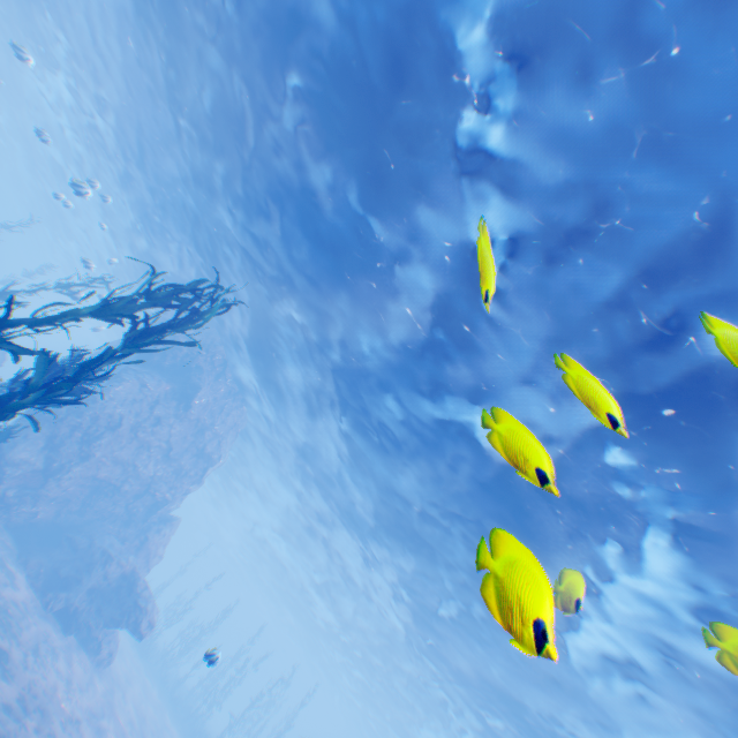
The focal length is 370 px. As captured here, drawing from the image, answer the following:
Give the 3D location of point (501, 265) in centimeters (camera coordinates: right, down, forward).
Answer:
(326, -255, 912)

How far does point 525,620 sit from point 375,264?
1096 centimetres

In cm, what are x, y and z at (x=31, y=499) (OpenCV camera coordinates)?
(-1522, 591, 1666)

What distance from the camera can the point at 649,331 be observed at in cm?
760

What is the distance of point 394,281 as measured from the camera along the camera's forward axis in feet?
38.3

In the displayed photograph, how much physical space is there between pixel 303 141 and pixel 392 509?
1584 cm

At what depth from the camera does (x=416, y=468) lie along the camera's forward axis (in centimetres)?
1528

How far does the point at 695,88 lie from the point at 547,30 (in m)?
2.70

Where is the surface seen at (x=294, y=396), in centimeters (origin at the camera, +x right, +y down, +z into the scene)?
(-404, 147, 2003)

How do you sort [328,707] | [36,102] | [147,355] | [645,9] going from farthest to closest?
[328,707]
[36,102]
[147,355]
[645,9]

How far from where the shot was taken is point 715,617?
9328mm

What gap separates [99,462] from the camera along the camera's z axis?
60.3 feet

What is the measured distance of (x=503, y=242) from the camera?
8.83 meters

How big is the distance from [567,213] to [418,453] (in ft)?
32.6

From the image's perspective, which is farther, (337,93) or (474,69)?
(337,93)

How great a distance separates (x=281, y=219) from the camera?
46.4 feet

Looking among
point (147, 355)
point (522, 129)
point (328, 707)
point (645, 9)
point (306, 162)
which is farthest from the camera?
point (328, 707)

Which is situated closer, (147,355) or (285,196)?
(285,196)

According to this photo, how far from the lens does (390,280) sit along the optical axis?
1177 centimetres

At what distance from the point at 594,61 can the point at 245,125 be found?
1130 cm

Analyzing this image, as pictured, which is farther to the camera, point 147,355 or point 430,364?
point 147,355

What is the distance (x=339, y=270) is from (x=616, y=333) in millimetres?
8694

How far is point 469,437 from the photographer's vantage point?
12422 mm
